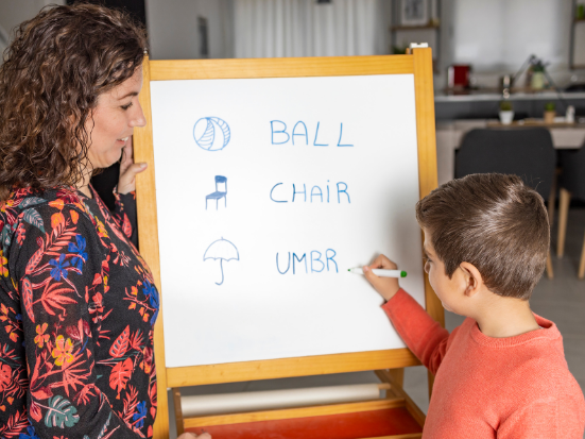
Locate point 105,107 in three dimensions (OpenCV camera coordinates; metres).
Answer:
(-0.26, -0.15, 0.81)

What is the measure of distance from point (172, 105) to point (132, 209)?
0.22m

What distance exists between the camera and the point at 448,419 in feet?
3.15

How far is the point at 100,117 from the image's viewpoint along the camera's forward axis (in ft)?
2.66

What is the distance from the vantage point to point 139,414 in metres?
0.92

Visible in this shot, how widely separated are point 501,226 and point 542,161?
273cm

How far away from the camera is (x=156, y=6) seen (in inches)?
189

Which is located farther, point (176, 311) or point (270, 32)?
point (270, 32)

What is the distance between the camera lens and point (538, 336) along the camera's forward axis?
0.92m

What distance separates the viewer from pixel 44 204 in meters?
0.74

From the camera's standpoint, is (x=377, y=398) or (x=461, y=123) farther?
(x=461, y=123)

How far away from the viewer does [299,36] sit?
23.4ft

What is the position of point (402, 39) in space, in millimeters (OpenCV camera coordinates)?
(1277, -2081, 6967)

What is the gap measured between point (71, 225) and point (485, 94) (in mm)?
6376

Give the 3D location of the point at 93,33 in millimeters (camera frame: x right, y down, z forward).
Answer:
(-258, -242, 761)

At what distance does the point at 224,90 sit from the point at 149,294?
45cm

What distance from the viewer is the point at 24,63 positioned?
752 millimetres

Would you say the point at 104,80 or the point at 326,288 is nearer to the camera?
the point at 104,80

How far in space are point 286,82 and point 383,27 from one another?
245 inches

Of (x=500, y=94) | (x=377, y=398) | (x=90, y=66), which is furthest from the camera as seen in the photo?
(x=500, y=94)

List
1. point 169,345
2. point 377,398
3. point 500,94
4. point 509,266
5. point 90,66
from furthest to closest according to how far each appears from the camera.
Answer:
point 500,94
point 377,398
point 169,345
point 509,266
point 90,66

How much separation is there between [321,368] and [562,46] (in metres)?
6.68

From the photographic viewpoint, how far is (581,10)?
21.4ft
